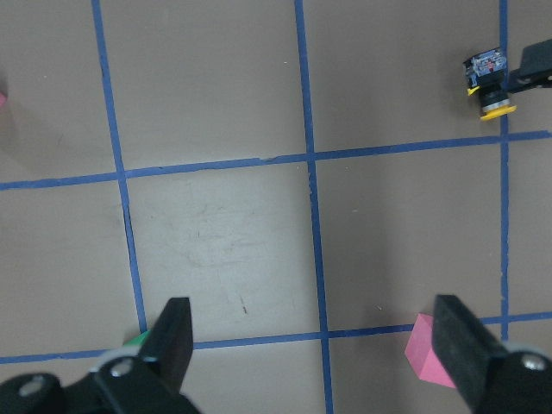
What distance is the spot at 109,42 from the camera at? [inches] ~18.9 inches.
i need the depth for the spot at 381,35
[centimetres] ~48.0 centimetres.
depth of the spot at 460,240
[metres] ~0.518 metres.
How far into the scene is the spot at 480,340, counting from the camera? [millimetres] ~111 millimetres.
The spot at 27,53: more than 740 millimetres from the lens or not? No.
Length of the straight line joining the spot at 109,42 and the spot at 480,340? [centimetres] ~51.0 centimetres.
